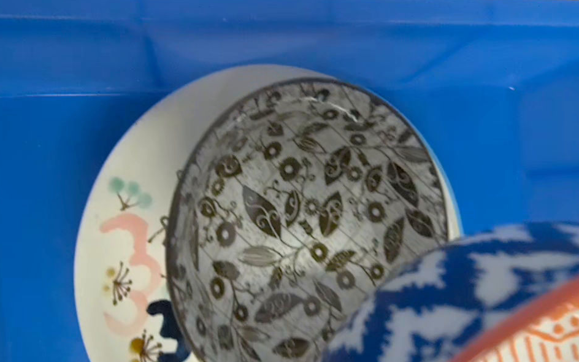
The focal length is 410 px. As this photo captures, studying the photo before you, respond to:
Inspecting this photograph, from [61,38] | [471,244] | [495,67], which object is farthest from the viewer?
[495,67]

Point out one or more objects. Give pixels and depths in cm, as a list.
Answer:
- nested leaf-print bowl [300,240]: 20.4 cm

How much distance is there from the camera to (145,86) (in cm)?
23.1

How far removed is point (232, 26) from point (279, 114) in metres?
0.037

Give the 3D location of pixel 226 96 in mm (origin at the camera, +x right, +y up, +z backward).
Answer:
(-32, 40, -213)

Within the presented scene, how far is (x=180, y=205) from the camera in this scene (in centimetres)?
13.9

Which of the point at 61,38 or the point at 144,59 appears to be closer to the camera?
the point at 61,38

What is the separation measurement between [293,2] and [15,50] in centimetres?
11.7

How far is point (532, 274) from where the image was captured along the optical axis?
63 mm

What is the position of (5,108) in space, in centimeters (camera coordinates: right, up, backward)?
(-15.6, 3.6, -22.7)

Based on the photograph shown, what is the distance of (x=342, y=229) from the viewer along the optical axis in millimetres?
206

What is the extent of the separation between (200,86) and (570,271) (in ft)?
0.589

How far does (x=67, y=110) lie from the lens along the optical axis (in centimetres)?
23.4

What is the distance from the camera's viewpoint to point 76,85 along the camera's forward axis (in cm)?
22.5

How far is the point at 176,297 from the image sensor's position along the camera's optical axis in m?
0.137

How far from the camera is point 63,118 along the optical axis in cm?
23.4

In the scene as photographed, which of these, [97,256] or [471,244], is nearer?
[471,244]

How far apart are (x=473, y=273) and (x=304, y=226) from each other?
137 mm
